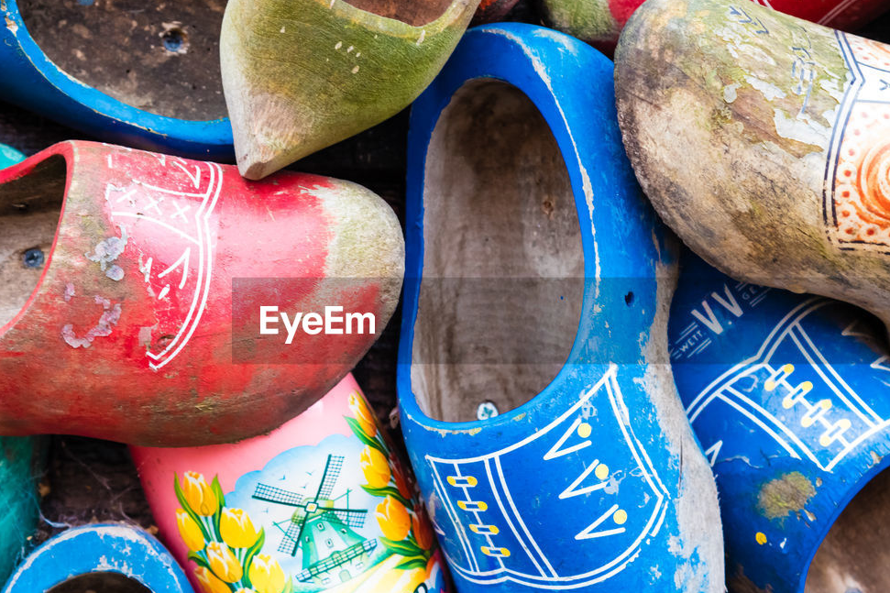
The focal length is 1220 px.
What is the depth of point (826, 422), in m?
0.45
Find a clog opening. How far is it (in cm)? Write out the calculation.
Location: (494, 258)
Opposite edges: (487, 415), (503, 84)
Apparent size = √((503 - 487)² + (415 - 84)²) = 331 px
Physical size ≈ 13.7 cm
Depth = focal length × physical size / apparent size = 1220 × 13.7 / 331 = 50.5 cm
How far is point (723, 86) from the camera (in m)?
0.41
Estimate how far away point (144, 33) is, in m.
0.49
